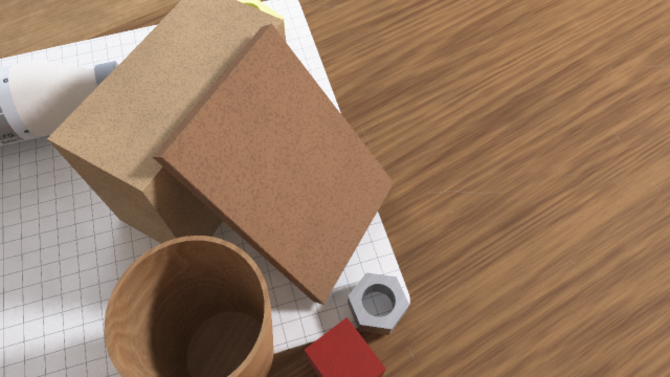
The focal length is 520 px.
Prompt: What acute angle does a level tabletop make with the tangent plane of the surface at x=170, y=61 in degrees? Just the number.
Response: 0

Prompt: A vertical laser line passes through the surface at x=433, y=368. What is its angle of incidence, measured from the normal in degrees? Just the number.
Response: 0

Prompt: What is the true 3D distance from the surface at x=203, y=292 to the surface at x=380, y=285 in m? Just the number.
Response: 0.105

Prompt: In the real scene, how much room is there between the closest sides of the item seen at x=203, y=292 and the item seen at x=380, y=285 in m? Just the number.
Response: 0.049

